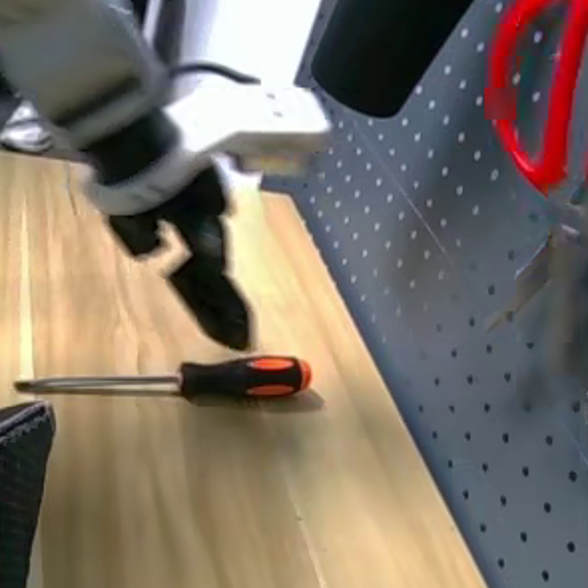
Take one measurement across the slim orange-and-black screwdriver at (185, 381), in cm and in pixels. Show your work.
Physical size ≈ 17.3 cm
Opposite edges: (21, 391), (309, 374)
Apparent size = √((309 - 21)² + (391 - 374)²) = 289 px
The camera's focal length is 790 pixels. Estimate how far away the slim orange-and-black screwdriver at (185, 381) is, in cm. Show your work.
Distance = focal length × physical size / apparent size = 790 × 17.3 / 289 = 47.3 cm
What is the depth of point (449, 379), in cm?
50.3
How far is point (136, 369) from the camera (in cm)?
48.6
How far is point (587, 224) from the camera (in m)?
0.349
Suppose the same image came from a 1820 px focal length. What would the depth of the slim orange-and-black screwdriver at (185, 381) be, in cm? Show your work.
Distance = focal length × physical size / apparent size = 1820 × 17.3 / 289 = 108.9 cm
